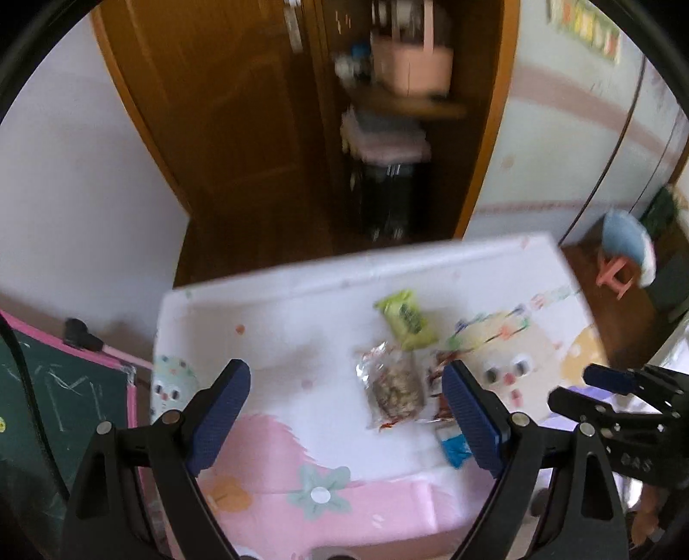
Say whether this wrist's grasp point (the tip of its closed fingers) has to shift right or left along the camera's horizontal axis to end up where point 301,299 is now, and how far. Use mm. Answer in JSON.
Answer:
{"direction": "left", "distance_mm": 52}

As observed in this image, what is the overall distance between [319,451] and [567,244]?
161.6 cm

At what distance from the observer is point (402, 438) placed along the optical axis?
247mm

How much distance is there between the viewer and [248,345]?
0.311 metres

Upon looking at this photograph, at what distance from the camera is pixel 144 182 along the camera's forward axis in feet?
2.907

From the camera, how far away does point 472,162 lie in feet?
2.046

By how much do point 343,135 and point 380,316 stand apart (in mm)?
946

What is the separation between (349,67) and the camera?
2.187ft

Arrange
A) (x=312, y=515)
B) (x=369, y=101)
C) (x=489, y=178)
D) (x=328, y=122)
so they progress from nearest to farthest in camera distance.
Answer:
(x=312, y=515) → (x=369, y=101) → (x=489, y=178) → (x=328, y=122)

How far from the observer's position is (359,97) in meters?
0.585

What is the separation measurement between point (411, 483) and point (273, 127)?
1.285m

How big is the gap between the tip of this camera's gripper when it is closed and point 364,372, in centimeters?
16.7

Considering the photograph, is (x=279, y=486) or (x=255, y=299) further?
(x=255, y=299)

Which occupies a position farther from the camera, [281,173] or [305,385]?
[281,173]

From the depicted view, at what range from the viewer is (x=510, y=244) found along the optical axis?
35.3 centimetres

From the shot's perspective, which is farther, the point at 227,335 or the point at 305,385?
the point at 227,335

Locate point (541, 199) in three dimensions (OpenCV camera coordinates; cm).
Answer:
(77.1, -35.9, 76.5)

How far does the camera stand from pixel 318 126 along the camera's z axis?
3.400ft

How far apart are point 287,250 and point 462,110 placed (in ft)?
3.104

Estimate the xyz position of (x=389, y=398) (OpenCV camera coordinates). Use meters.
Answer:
(0.050, 0.114, 0.265)

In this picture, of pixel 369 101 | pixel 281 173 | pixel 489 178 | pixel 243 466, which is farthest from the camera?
pixel 281 173

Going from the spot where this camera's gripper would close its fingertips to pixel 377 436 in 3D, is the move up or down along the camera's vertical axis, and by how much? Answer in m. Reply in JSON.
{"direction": "down", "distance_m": 0.119}

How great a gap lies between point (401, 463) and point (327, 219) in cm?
119.9

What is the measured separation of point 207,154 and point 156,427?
1337mm

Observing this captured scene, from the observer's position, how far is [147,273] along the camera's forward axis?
91.9 centimetres

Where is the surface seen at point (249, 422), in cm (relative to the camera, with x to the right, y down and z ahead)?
(-10.8, 15.1, 26.6)

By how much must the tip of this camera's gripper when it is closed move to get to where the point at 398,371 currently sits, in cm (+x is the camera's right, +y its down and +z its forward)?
(6.3, 5.5, 15.3)
